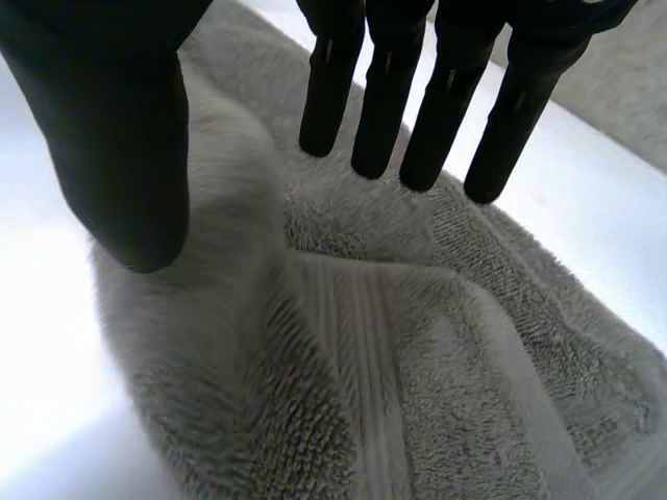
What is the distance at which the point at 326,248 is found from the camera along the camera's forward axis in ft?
0.705

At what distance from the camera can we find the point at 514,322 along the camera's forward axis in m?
0.217

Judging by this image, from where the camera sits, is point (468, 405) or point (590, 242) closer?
point (468, 405)

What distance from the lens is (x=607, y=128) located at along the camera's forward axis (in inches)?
22.79

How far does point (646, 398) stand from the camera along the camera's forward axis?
0.211 m

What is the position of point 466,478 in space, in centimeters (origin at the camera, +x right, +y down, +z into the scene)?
(5.2, 8.8, 15.4)

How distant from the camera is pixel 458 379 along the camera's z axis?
0.180 metres

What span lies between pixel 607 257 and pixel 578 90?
39.5cm

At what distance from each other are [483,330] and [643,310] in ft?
0.501

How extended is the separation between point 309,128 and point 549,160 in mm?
362

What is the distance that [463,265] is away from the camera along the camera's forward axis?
235mm

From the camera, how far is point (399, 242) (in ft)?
0.767

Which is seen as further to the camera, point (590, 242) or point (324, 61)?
point (590, 242)

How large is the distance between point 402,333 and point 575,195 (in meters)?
0.281

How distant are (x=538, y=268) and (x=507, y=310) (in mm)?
48

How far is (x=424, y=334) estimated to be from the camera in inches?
7.51

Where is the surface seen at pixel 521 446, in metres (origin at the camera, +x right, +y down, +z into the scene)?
(0.079, 0.083, 0.168)

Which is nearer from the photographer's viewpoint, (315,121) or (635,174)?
(315,121)

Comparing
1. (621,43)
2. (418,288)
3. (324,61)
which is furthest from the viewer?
(621,43)

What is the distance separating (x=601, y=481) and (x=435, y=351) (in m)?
0.088

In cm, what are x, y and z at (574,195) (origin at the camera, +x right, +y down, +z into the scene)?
(22.4, -4.7, 37.3)

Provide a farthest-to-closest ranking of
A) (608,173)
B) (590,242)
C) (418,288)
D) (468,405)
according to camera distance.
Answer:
(608,173) → (590,242) → (418,288) → (468,405)

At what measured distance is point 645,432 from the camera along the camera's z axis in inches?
7.79
